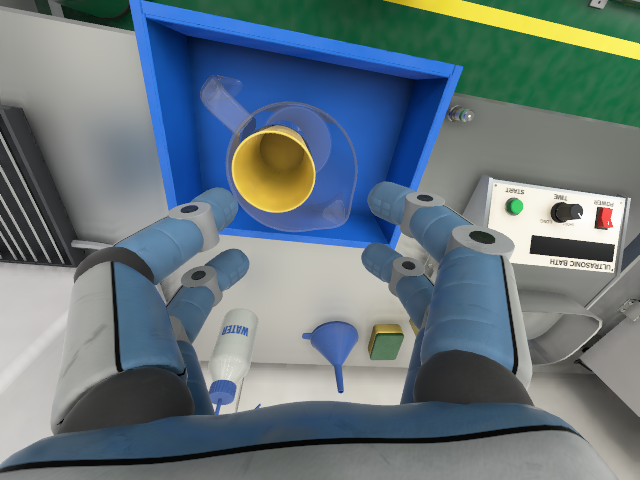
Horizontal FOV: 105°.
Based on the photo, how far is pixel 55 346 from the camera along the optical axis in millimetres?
322

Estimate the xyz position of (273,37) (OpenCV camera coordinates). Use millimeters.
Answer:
(-41, -180, 218)

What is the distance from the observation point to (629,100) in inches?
42.87

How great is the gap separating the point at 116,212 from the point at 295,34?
0.376 metres

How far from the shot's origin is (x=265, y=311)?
0.530m

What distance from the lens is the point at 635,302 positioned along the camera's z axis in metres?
0.576

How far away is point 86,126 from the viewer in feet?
1.068

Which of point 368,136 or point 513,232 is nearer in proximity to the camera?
point 368,136

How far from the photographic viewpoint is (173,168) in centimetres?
28.0

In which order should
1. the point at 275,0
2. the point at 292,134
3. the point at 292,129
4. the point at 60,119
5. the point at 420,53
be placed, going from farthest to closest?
the point at 420,53 > the point at 275,0 > the point at 60,119 > the point at 292,129 > the point at 292,134

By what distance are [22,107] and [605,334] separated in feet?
4.103

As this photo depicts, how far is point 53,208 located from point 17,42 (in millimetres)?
204

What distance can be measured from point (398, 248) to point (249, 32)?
0.378 meters

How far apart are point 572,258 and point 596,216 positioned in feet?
0.261

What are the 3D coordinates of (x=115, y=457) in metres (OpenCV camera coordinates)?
(-0.024, 0.025, 0.029)

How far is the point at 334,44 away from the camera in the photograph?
0.733 ft

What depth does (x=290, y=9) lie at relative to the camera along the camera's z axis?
2.847 ft

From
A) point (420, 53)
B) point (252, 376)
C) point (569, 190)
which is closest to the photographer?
point (569, 190)

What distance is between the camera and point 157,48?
0.228 m

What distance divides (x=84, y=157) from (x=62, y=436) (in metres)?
0.456

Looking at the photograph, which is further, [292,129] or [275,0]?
[275,0]

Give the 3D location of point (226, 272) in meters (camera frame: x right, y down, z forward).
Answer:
(-0.049, 0.017, 0.128)

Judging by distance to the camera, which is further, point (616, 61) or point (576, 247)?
point (616, 61)
